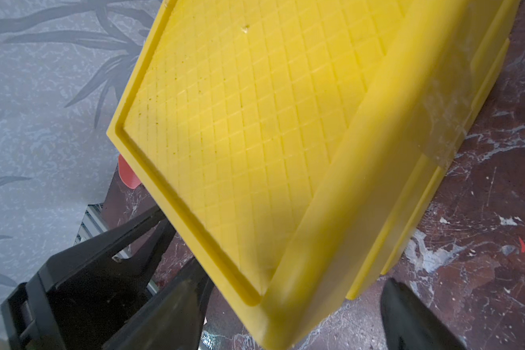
the yellow plastic drawer housing at [317, 67] side-to-side offset from the fingertips (inches): right 0.4
jaw tips to the yellow plastic drawer housing at [317, 67] forward along the tool axis (inches): 2.0
TCP vertical move in camera frame for the yellow plastic drawer housing at [317, 67]: up
